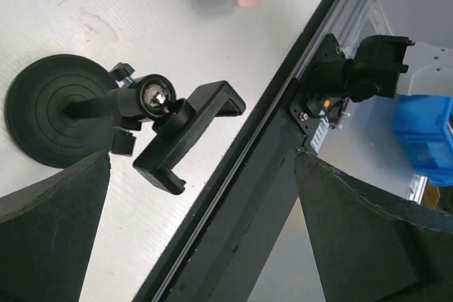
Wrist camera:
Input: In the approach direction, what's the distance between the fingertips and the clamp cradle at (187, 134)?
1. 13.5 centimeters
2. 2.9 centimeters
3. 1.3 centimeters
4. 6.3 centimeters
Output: 2
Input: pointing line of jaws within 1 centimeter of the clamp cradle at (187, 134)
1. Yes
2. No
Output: 2
